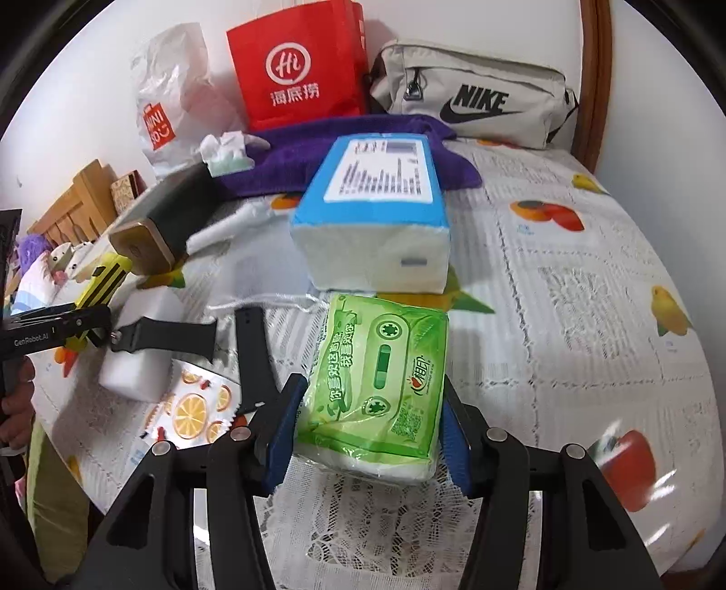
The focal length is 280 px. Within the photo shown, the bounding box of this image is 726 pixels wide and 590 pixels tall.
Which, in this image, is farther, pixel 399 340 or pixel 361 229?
pixel 361 229

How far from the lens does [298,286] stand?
19.3 cm

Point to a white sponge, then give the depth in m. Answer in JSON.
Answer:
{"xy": [136, 363], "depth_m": 0.127}

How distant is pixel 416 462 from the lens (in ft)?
0.28

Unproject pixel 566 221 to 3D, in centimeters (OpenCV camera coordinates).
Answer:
(20.1, -8.8, 22.2)

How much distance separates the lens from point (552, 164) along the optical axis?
0.33 meters

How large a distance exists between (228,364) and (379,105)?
0.51 metres

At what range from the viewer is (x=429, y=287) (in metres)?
0.17

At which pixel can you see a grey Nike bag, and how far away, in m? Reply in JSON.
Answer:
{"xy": [476, 99], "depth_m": 0.330}

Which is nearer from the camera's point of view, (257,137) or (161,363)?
(161,363)

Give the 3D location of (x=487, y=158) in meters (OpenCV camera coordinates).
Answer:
(0.167, -0.212, 0.330)

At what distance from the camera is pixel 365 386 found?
0.10 m

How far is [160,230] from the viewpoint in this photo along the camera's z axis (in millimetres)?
203

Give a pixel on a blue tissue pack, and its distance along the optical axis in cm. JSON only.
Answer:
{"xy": [372, 213], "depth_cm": 14.5}

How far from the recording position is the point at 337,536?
93 millimetres

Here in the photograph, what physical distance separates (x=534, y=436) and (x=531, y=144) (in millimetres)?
481

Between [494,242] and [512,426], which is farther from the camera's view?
[494,242]

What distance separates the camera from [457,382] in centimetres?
13.7

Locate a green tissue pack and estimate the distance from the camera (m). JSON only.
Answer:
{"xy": [376, 385], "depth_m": 0.097}

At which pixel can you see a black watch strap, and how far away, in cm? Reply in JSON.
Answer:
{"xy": [253, 354], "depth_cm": 15.8}

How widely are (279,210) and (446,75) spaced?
349 mm

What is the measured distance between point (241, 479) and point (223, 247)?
0.24m
